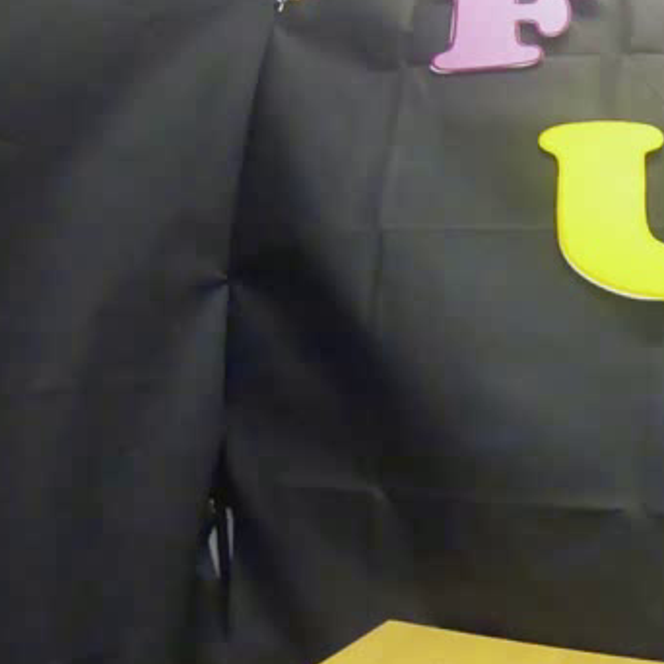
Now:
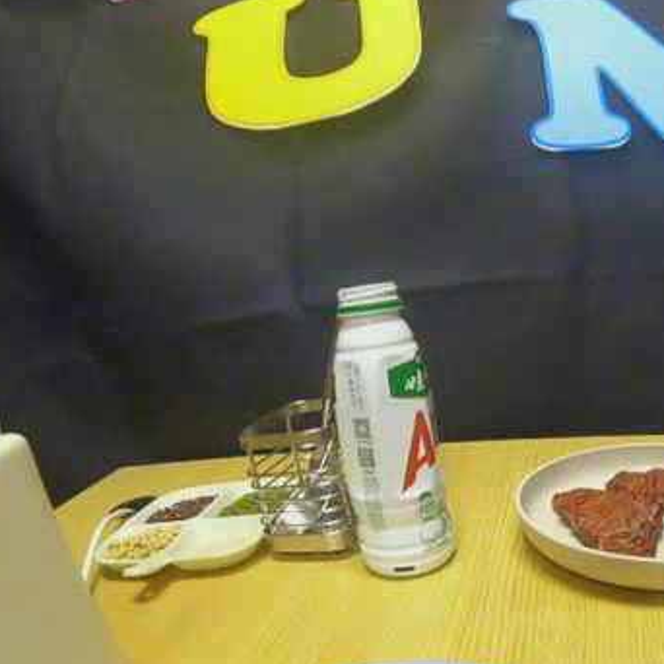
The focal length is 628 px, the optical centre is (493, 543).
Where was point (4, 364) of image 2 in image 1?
[266, 467]
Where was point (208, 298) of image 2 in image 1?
[544, 472]
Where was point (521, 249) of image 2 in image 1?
out of view
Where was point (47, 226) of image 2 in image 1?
[353, 332]
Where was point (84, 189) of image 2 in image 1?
[407, 303]
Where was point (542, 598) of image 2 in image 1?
out of view
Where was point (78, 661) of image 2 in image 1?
out of view
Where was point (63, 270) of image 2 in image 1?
[366, 391]
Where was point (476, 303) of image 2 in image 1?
out of view
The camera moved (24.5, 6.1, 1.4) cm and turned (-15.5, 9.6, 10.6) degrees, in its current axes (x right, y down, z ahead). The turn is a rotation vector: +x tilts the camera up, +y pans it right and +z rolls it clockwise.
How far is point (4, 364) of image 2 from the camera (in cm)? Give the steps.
In image 1: (266, 467)
Lens distortion: too large to triangulate
Depth by eye ≈ 64.1 cm
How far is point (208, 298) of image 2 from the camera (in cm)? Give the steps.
In image 1: (544, 472)
Lens distortion: too large to triangulate
Depth by eye ≈ 62.5 cm
